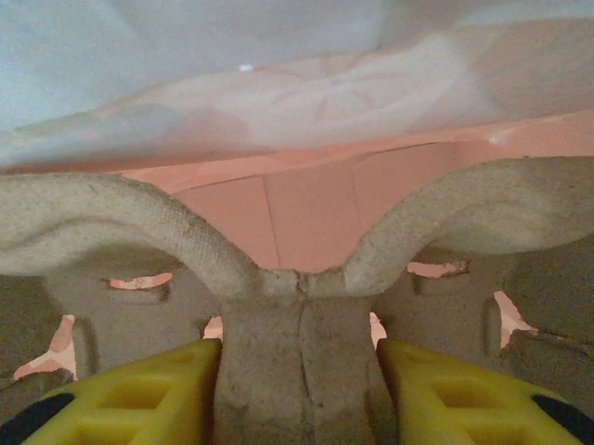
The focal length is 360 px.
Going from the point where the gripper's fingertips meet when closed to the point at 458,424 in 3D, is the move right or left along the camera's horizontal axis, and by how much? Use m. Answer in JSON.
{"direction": "right", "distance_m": 0.024}

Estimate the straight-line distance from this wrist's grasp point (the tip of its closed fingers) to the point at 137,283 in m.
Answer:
0.058

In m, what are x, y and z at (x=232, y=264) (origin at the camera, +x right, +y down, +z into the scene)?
(-0.013, 0.009, 0.070)

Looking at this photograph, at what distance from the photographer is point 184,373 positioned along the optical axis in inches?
2.81

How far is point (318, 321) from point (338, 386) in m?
0.012

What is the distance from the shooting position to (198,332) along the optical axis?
11.3cm

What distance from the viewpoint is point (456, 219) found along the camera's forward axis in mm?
75

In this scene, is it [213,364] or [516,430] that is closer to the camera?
[516,430]

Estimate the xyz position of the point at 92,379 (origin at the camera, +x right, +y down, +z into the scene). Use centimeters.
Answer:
(-4.0, 3.1, 6.9)

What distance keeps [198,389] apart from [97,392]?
0.017 meters

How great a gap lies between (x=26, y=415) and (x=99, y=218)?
3.5 cm

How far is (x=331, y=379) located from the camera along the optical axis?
0.067 metres

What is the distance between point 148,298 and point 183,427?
6.0 cm

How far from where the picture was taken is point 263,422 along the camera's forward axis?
0.210ft

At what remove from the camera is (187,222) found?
69mm

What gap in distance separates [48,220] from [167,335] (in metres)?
0.056

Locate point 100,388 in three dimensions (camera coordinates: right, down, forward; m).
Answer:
(-0.036, 0.031, 0.065)

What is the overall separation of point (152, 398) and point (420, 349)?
5.8 cm

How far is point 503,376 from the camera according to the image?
0.070m

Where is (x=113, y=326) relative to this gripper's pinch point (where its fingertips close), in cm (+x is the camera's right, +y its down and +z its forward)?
(-6.0, -0.1, 2.1)

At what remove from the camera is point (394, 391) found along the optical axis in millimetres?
74

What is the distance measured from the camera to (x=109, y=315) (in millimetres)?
114
